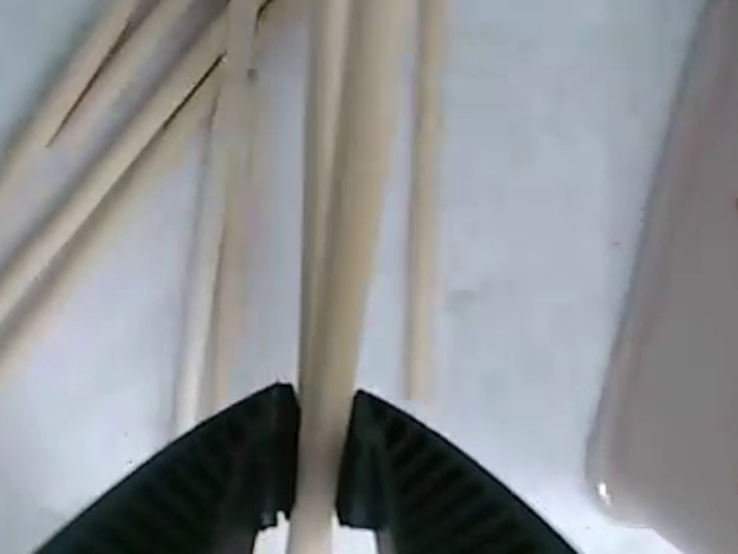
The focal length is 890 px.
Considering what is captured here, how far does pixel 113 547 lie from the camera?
9.9cm

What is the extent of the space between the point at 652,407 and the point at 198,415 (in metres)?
0.110

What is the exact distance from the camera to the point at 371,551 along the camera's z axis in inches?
8.62

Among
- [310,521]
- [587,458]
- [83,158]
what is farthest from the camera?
[587,458]

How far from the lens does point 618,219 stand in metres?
0.223

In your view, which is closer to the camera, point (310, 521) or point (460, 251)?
point (310, 521)

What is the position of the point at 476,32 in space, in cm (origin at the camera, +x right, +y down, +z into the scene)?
(2.5, -5.7, 21.0)

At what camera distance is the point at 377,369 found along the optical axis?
0.215m

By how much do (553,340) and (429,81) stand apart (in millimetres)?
71

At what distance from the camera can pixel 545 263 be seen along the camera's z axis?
0.221m

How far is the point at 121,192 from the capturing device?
19.8 cm

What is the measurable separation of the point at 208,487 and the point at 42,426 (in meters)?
0.103

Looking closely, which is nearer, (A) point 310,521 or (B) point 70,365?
(A) point 310,521

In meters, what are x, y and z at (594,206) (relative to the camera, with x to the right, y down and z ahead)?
(0.056, -0.018, 0.221)

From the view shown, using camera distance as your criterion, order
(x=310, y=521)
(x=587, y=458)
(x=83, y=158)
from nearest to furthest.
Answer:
(x=310, y=521)
(x=83, y=158)
(x=587, y=458)

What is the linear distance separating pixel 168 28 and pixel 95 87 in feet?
0.067

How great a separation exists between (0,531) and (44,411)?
0.097 ft

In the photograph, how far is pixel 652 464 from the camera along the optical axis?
213mm

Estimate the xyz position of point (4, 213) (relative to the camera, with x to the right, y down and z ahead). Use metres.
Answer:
(-0.078, -0.014, 0.194)

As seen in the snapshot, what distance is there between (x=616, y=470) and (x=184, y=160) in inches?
5.22

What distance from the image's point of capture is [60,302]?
198mm

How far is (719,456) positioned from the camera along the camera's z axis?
7.46 inches
